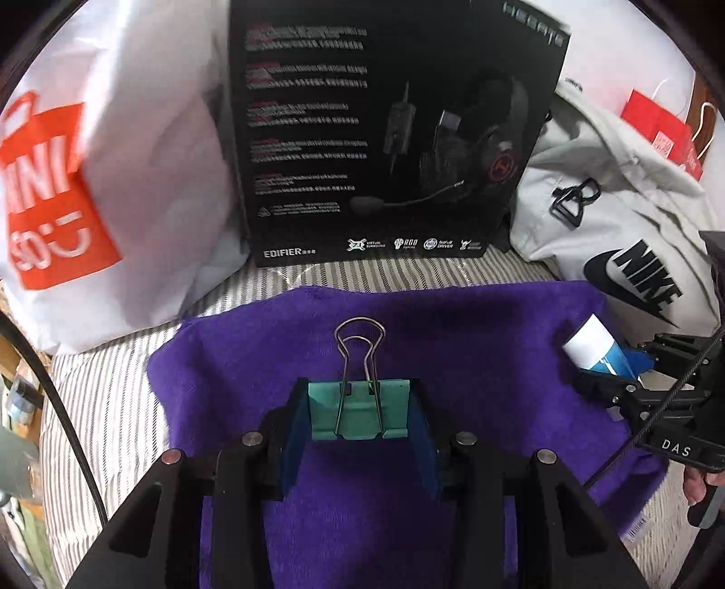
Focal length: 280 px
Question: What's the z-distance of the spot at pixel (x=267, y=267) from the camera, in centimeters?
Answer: Its depth is about 21.4 centimeters.

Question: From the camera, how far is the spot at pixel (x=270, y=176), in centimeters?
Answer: Roughly 15.0 centimeters from the viewpoint.

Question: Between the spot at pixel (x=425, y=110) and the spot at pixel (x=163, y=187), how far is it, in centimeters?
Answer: Best guess: 14.9 centimeters.

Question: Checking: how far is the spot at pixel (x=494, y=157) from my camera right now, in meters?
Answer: About 0.159 meters from the camera.

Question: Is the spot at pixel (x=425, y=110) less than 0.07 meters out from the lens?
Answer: no

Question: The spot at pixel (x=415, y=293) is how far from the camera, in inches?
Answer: Approximately 6.5 inches.

